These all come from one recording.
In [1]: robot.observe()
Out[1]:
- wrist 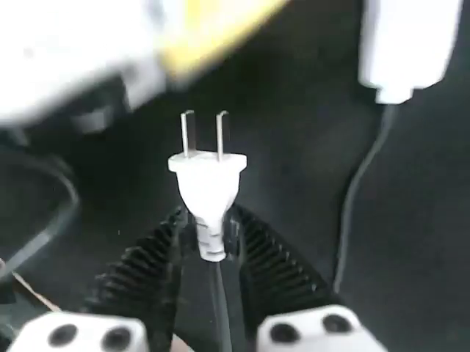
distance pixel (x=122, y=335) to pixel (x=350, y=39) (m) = 0.148
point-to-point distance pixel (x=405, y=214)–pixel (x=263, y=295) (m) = 0.135
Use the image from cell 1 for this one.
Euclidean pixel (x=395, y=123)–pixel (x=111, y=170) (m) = 0.149
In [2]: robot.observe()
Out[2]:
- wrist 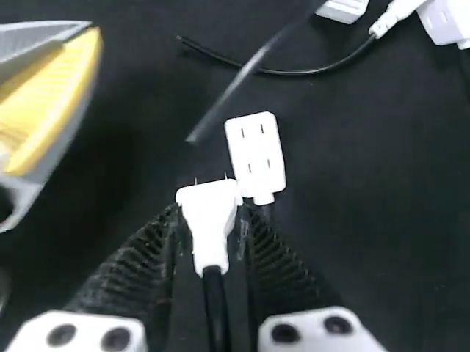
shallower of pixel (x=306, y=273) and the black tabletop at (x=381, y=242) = pixel (x=306, y=273)
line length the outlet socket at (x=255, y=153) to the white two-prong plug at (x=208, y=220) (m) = 0.087
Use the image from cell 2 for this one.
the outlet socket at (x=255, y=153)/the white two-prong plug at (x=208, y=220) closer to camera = white two-prong plug
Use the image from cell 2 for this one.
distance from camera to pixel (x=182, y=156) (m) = 0.216
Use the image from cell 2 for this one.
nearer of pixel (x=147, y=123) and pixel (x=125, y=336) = pixel (x=125, y=336)
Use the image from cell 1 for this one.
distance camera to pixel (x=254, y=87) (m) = 0.162
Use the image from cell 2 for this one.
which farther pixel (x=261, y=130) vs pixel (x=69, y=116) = pixel (x=261, y=130)
